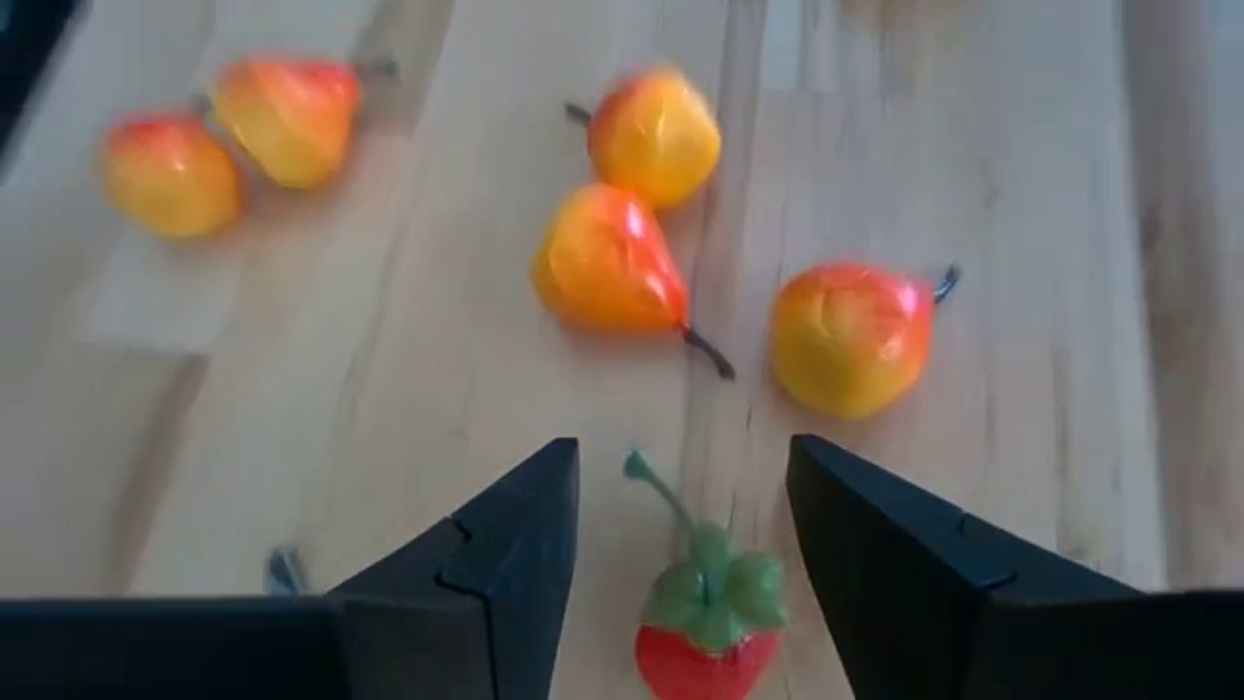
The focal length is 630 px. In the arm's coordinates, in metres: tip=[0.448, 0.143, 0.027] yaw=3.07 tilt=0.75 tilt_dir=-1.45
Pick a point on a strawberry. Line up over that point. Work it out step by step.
Strawberry: at (704, 627)
Spot straight below the gripper: (706, 484)
Offset right in the image ≈ 0.000 m
Offset up in the image ≈ -0.028 m
Image right, in the arm's axes = (cos(yaw), sin(yaw)) = (cos(3.07), sin(3.07)) = (-0.997, 0.072)
Image up, in the arm's axes = (-sin(yaw), cos(yaw)) = (-0.072, -0.997)
Move = offset right · image right + offset up · image up = 0.000 · (-0.997, 0.072) + (-0.028) · (-0.072, -0.997) = (0.002, 0.028) m
Goal = tip + move = (0.448, 0.143) + (0.002, 0.028) = (0.450, 0.171) m
Length of the move = √(0.002² + 0.028²) = 0.028 m
Lined up before the move (within 0.02 m)? 0.028 ≥ 0.02, so no
